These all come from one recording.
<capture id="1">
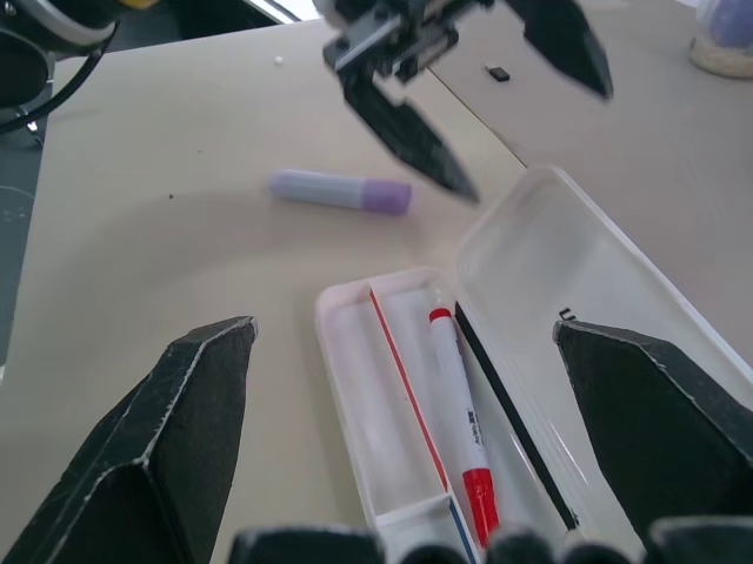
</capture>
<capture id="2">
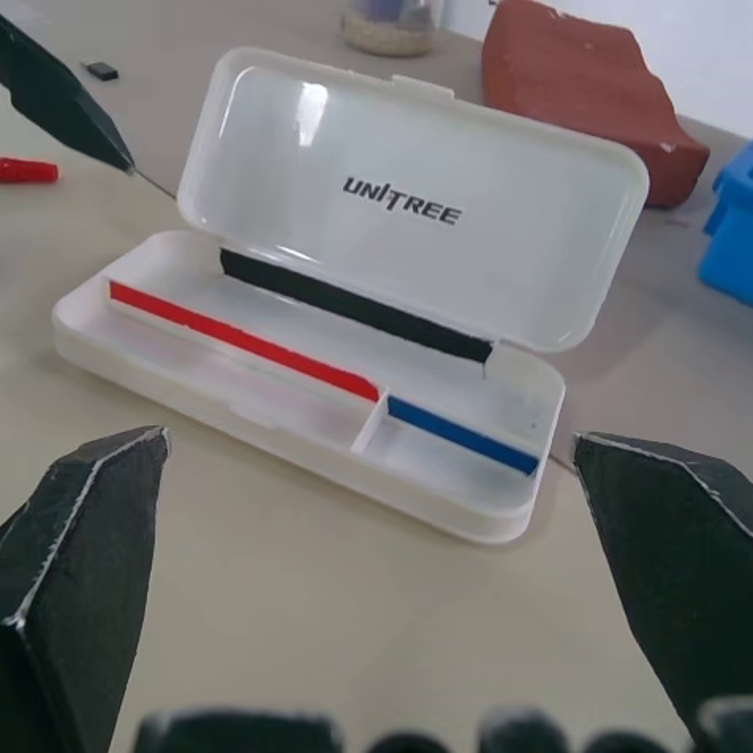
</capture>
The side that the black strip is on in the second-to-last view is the right.
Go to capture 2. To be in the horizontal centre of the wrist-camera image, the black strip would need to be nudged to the right.
